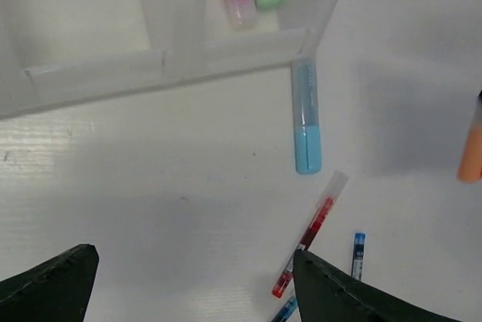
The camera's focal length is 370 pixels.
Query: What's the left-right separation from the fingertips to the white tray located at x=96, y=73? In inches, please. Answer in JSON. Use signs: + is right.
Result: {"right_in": -2.8}
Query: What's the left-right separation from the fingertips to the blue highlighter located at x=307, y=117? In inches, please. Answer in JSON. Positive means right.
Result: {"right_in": 3.9}
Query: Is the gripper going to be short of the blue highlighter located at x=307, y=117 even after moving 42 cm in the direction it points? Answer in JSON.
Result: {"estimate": false}
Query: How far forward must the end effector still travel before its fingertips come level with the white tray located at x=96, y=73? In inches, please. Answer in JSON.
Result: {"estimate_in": 5.8}
